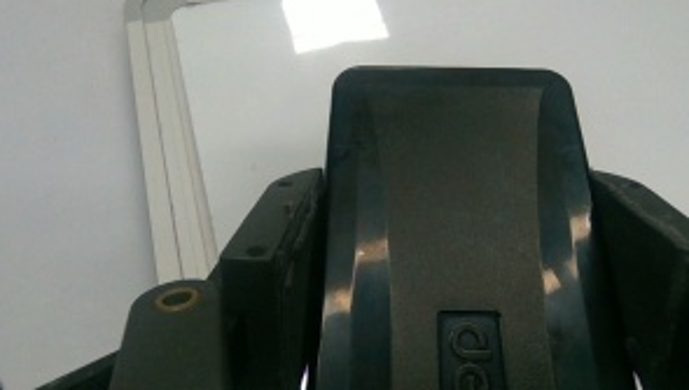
- point (92, 332) distance from viewpoint: 15 cm
- true distance point (517, 381) to point (648, 323): 2 cm
- sensor-to-point (517, 381) distance: 7 cm
- depth of point (648, 323): 7 cm
- range point (533, 8) to point (204, 206): 17 cm
- depth reading for point (204, 206): 16 cm
